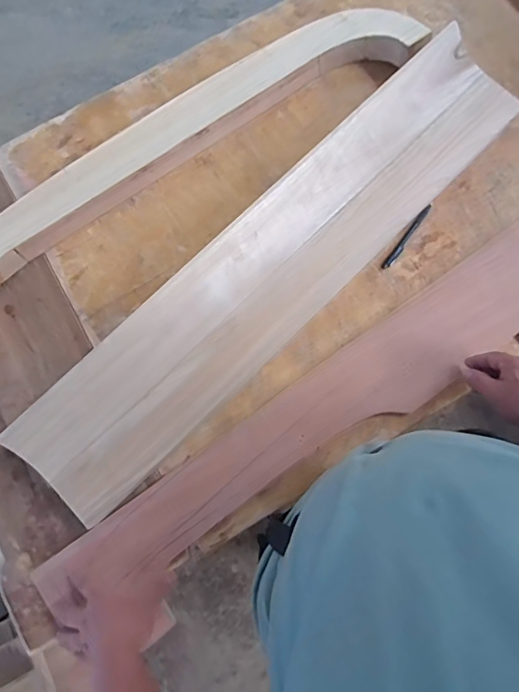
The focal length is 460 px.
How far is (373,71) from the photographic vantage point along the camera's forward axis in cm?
81.4

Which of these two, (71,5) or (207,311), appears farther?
(71,5)

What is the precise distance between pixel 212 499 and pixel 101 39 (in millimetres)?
1798

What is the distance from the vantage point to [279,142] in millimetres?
787

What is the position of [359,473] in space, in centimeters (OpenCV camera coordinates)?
(8.4, 10.6, 38.9)

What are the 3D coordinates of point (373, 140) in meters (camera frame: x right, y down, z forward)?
(0.177, -0.318, 0.715)

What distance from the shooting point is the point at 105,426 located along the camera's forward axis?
65.2 cm

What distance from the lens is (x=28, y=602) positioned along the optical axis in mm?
662

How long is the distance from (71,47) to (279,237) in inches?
63.27

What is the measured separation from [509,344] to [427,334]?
123mm

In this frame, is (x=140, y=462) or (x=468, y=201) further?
(x=468, y=201)

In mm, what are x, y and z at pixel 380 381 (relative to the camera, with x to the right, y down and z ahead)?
(183, 53, 702)

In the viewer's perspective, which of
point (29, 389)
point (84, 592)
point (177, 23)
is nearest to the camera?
point (84, 592)

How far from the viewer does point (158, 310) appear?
0.652 meters

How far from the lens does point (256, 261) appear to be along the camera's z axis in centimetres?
68.1

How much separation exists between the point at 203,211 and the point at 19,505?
0.531 meters

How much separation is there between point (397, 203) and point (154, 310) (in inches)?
16.05

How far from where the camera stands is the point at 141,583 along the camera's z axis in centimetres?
62.9

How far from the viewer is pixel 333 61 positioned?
80.1cm

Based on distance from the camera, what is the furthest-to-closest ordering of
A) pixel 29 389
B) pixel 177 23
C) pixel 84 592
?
1. pixel 177 23
2. pixel 29 389
3. pixel 84 592

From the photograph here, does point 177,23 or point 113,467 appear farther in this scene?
point 177,23

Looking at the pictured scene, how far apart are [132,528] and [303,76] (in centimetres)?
76.5

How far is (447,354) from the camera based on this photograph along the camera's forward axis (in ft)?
2.311
